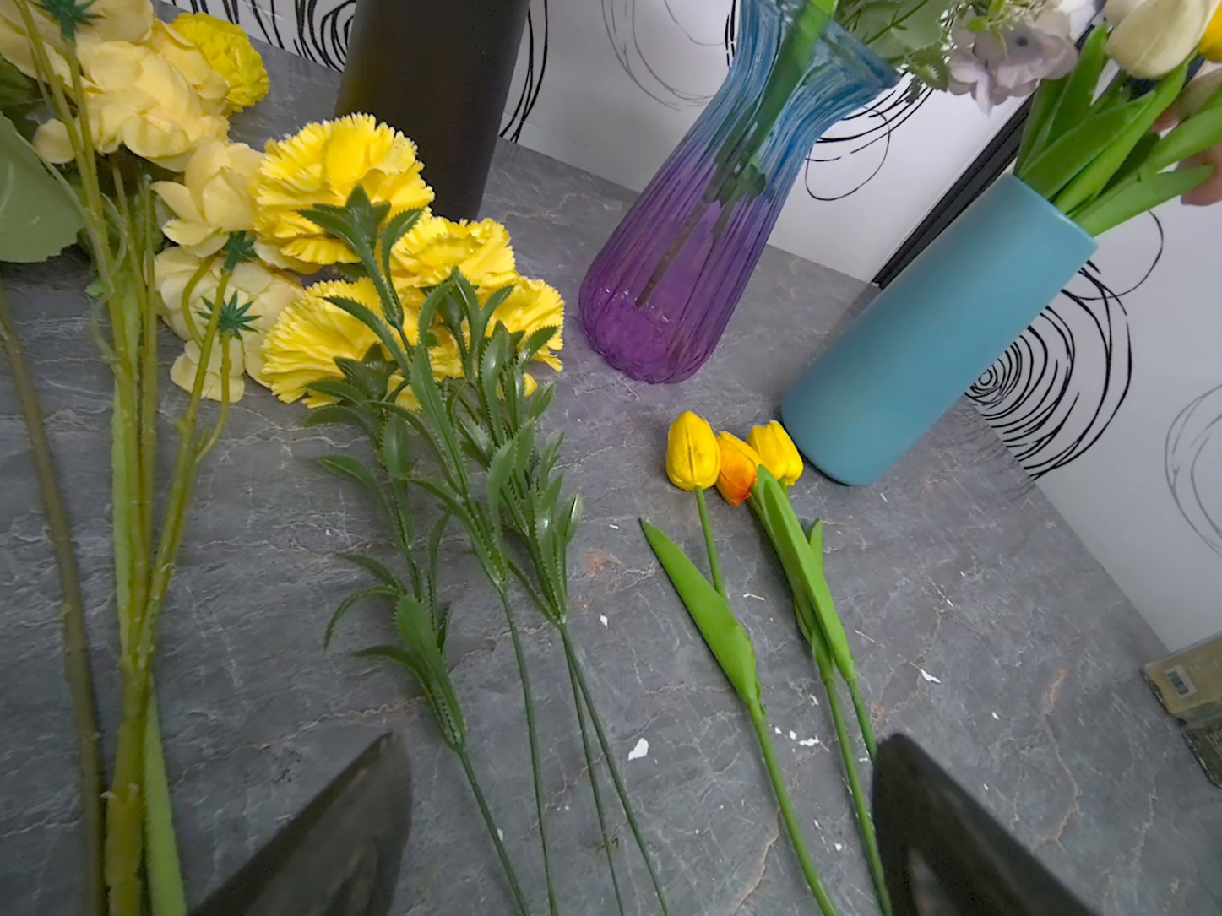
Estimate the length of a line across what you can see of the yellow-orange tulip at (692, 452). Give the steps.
Actual size ≈ 4.5 cm
Edges: (692, 412), (692, 490)
Size in the image = 490 − 412 = 78 px
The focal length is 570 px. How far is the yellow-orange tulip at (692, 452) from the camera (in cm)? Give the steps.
Depth = focal length × actual size / size in the image = 570 × 4.5 / 78 = 32.9 cm
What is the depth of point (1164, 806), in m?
0.401
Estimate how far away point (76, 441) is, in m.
0.206
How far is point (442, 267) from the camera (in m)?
0.258
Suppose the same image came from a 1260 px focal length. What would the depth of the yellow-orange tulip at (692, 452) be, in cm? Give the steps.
Depth = focal length × actual size / size in the image = 1260 × 4.5 / 78 = 72.7 cm
